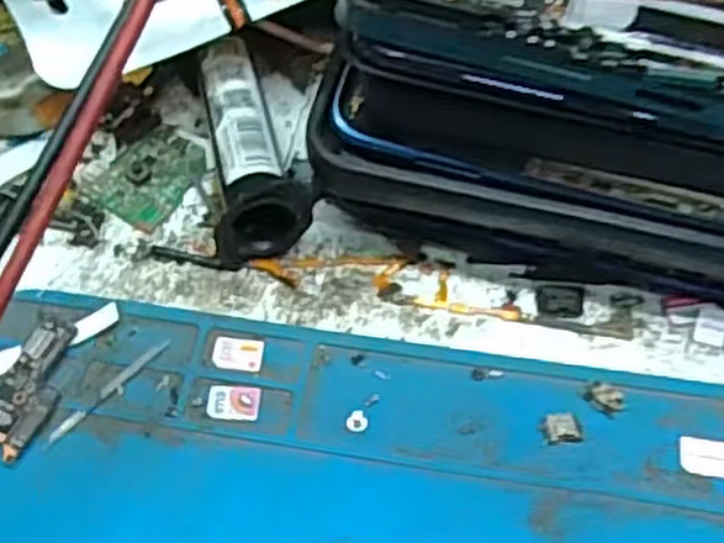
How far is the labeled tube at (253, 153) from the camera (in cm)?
25.5
